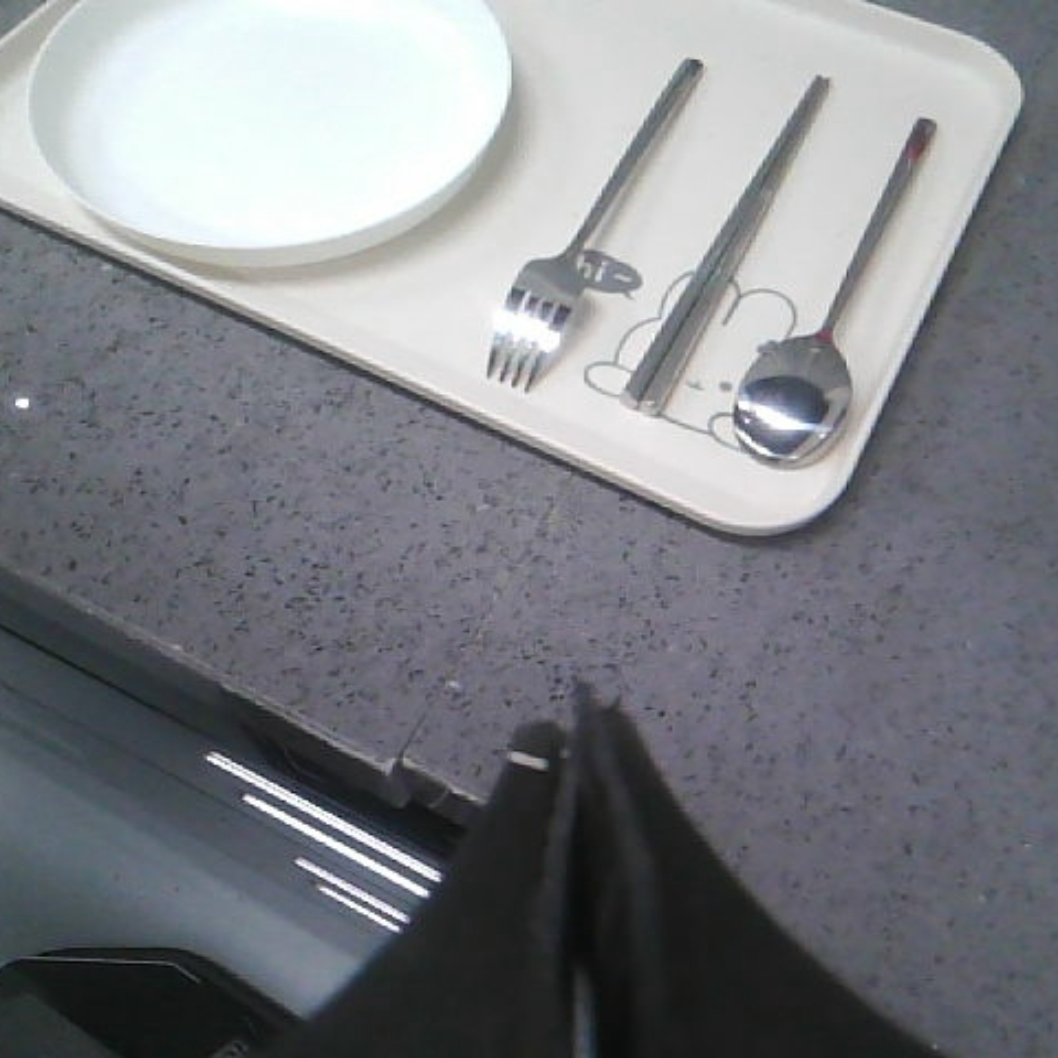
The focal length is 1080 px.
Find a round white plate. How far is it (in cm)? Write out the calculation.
Location: (230, 131)
Endpoints: (34, 132), (492, 132)
Apparent size = 492 - 34 = 458 px
Real size ≈ 17.2 cm
Distance from the camera = focal length × real size / apparent size = 1080 × 17.2 / 458 = 40.6 cm
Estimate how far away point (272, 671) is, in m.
0.321
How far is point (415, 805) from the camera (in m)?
0.350
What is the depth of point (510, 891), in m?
0.080
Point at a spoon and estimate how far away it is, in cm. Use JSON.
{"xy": [794, 391], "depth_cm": 36.0}
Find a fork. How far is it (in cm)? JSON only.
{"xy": [545, 296], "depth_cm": 37.7}
